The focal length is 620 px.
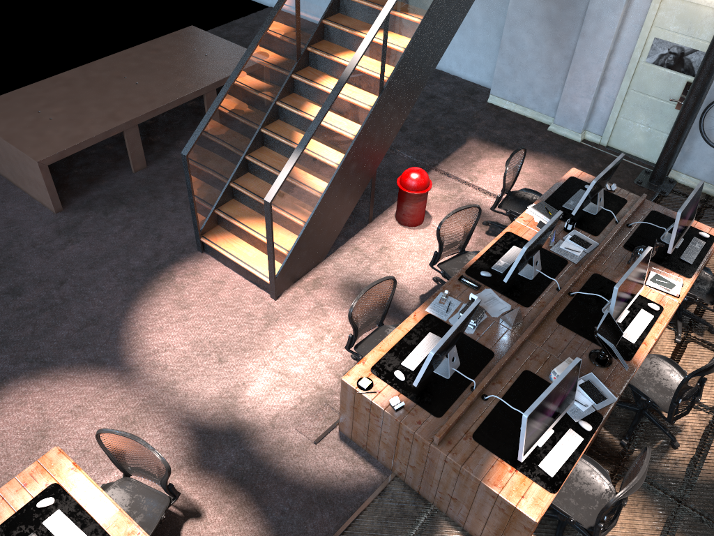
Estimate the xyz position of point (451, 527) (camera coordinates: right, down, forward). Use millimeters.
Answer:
(734, 2012, 4802)

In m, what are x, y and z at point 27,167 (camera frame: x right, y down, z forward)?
(-3.77, -1.15, 7.07)

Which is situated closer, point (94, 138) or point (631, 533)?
point (631, 533)

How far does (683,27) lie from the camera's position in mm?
7624

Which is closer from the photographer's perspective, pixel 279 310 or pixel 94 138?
pixel 279 310

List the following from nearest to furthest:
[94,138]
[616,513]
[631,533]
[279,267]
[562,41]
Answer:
[616,513] → [631,533] → [279,267] → [94,138] → [562,41]

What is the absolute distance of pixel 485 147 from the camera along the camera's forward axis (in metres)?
8.84

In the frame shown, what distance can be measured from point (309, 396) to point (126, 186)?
3930 millimetres

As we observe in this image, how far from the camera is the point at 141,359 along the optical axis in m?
5.82

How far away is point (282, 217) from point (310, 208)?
17.0 inches

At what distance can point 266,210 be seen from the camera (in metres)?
5.68

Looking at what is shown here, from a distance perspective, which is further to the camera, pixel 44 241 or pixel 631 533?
pixel 44 241

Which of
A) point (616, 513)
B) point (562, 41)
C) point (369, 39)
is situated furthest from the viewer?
point (562, 41)

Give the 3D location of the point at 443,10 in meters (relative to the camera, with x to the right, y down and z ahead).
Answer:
(0.91, -2.71, 6.52)

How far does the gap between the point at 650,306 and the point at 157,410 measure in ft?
14.8

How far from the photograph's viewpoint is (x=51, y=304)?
626 centimetres

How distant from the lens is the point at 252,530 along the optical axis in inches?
185

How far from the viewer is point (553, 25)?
8.61m

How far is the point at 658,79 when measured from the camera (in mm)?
8119

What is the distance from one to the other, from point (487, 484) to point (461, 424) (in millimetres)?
489

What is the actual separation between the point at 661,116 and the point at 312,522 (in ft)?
22.9

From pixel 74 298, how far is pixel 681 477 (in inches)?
233

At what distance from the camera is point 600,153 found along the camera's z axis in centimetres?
888
